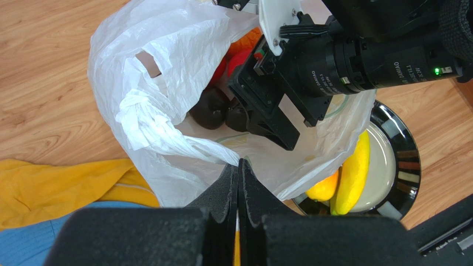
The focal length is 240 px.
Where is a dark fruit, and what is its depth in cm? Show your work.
Position in the image: (207, 112)
Edges: (200, 125), (223, 92)
Size in the image = sqrt((223 - 200)^2 + (125 - 92)^2) = 40 px
Physical size ≈ 6.0 cm
Distance from the camera = focal length * physical size / size in the image = 240 * 6.0 / 40 = 36.0 cm
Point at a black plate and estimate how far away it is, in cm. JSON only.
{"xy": [400, 198], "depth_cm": 36.0}
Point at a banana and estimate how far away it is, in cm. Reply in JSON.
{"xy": [355, 166], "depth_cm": 31.3}
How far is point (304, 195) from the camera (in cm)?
34.9
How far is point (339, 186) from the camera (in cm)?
32.1
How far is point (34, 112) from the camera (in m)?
0.392
